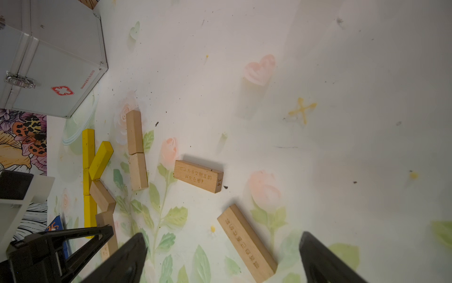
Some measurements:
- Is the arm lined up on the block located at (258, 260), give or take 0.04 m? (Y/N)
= N
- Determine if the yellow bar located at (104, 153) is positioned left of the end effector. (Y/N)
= Y
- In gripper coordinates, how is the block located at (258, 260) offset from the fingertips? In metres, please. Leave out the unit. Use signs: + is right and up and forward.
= [0.038, -0.085, 0.038]
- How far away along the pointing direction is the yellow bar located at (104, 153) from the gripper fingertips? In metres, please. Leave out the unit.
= 0.235
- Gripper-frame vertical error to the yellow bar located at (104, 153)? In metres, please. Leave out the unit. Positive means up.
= -0.075
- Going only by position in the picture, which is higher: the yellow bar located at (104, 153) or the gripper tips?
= the yellow bar located at (104, 153)
